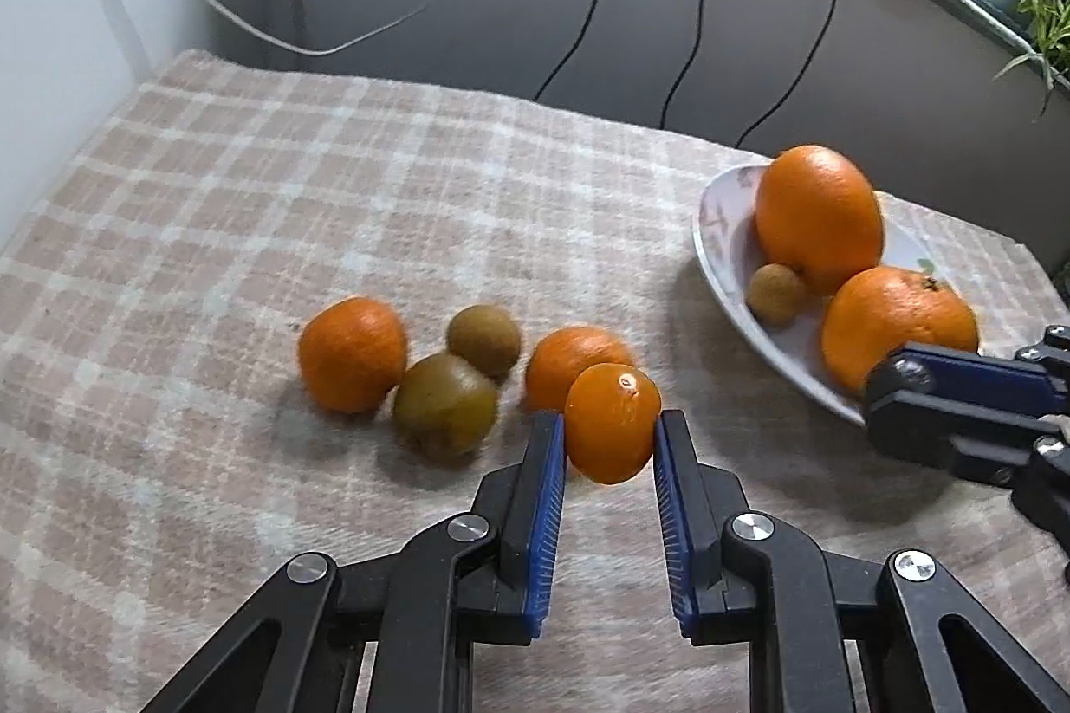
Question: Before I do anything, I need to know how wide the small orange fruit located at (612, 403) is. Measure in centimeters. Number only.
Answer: 2.1

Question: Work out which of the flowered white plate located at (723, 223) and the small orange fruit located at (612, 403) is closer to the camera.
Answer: small orange fruit

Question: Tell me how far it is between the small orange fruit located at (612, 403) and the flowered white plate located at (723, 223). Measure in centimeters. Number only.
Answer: 16.1

